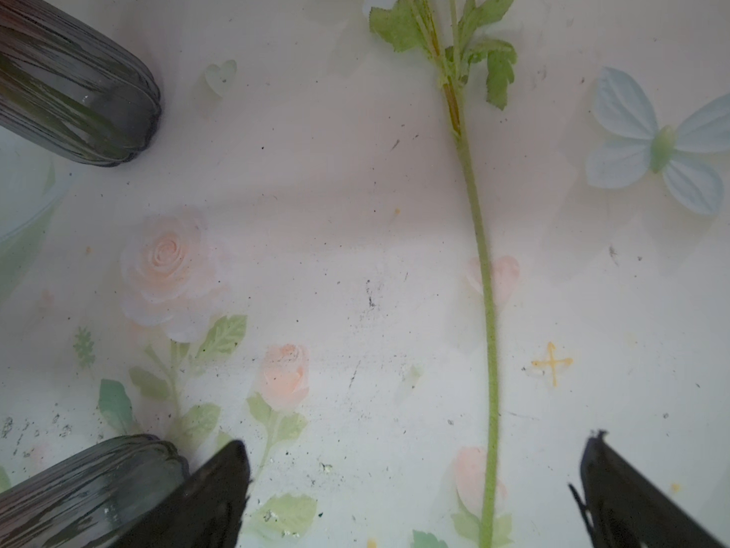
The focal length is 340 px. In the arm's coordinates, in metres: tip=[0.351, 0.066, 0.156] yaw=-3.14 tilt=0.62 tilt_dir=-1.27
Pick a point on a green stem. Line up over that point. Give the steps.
Green stem: at (487, 286)
Where the gripper would land: (457, 366)
Offset right in the picture ≈ 0.022 m
Offset up in the picture ≈ 0.052 m
Picture right, in the arm's axes = (cos(yaw), sin(yaw)) = (cos(-3.14), sin(-3.14)) = (-1.000, -0.002)
Picture up, in the arm's axes = (-sin(yaw), cos(yaw)) = (0.002, -1.000)
Move = offset right · picture right + offset up · picture up = 0.022 · (-1.000, -0.002) + 0.052 · (0.002, -1.000) = (-0.022, -0.052) m
New position = tip + move = (0.351, 0.066) + (-0.022, -0.052) = (0.329, 0.014) m
Length of the move = √((-0.022)² + (-0.052)²) = 0.056 m
Lined up before the move (within 0.02 m)? 0.056 ≥ 0.02, so no
